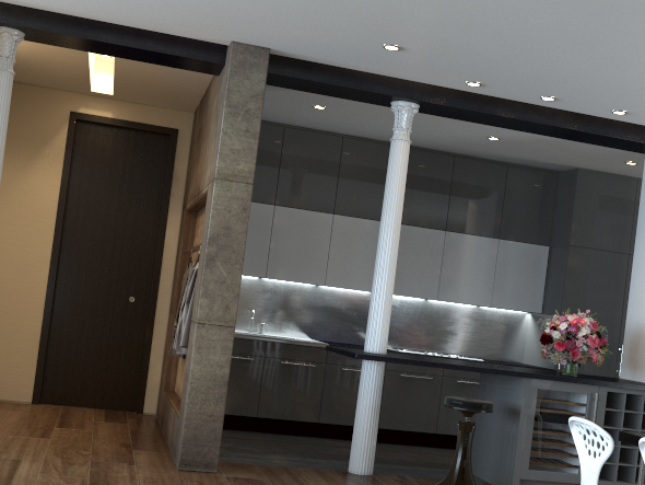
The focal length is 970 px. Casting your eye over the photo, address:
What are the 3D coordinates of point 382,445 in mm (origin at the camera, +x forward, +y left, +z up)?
(9240, -574, -1949)

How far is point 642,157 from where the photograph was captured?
8.96 m

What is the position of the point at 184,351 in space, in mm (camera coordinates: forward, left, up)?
(7469, 1059, -841)

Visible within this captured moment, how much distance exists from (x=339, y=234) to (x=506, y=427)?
118 inches

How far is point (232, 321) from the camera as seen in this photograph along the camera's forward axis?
678 cm

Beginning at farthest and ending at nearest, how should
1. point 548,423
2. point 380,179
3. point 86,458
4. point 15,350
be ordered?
point 380,179 > point 15,350 > point 548,423 > point 86,458

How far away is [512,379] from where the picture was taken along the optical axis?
7.52 m

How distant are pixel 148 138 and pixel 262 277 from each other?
1.77 meters

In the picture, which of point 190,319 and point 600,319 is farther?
point 600,319

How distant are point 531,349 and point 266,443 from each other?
340 centimetres

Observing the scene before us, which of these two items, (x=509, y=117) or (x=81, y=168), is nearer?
(x=509, y=117)

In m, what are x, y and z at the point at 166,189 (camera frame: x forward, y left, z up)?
(9.63, 1.52, 0.51)

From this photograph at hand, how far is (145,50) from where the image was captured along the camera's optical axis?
23.2ft

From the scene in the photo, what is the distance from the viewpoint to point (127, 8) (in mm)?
6426

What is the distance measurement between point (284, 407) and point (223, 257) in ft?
9.08

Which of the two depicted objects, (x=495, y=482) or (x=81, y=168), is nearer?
(x=495, y=482)

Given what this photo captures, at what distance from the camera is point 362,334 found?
10134 mm

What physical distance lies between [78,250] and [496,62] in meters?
4.81

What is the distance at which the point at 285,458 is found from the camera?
776 cm

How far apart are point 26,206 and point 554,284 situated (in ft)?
17.4

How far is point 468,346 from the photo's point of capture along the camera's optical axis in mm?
10383

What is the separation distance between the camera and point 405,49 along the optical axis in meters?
6.50

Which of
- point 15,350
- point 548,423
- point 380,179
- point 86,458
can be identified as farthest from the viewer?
point 380,179
